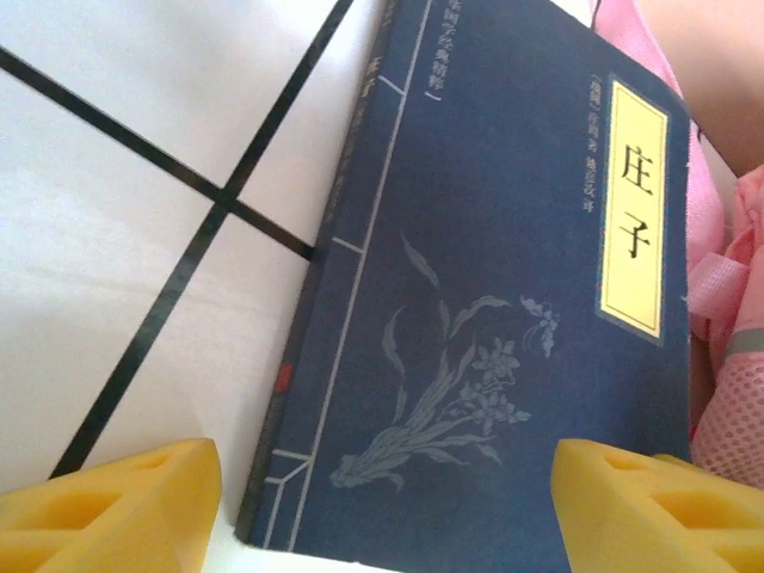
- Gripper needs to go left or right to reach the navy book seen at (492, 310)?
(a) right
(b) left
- a
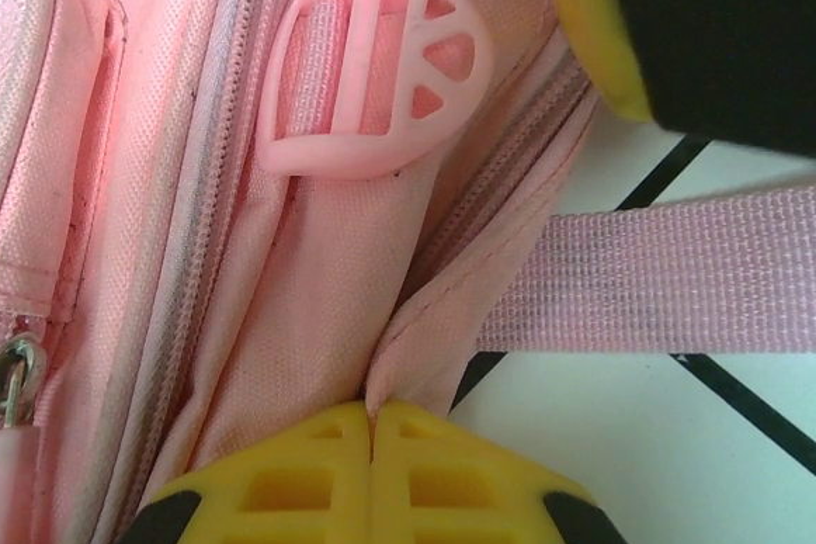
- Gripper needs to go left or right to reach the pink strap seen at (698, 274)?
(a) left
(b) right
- b
